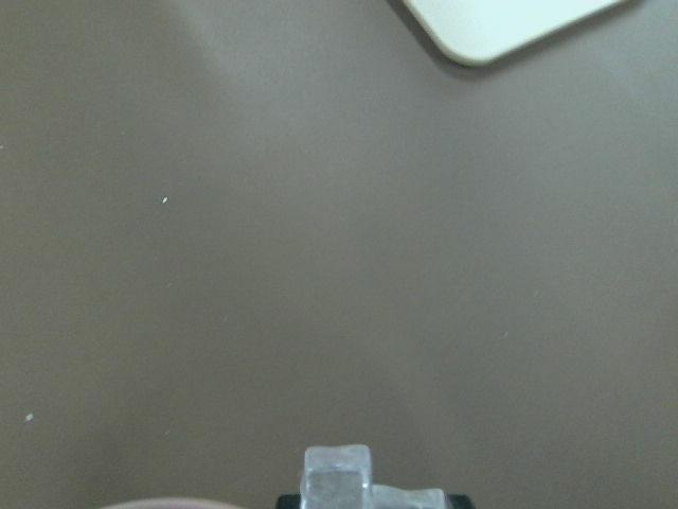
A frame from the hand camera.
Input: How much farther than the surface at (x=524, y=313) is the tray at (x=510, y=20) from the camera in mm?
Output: 100 mm
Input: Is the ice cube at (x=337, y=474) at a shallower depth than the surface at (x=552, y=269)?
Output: yes
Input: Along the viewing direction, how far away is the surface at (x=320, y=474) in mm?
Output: 154 mm
